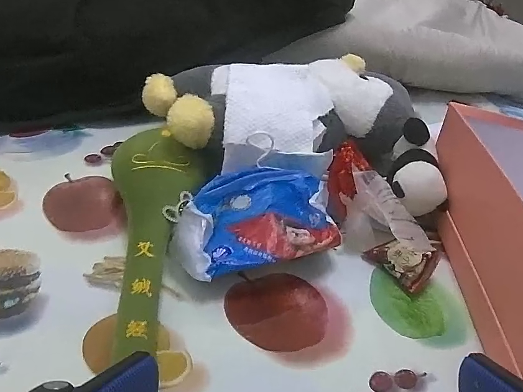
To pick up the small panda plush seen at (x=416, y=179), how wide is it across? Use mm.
56 millimetres
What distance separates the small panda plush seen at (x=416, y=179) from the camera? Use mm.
479 millimetres
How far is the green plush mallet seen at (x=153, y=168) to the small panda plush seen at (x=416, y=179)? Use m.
0.265 metres
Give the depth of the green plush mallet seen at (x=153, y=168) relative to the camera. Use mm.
411 millimetres
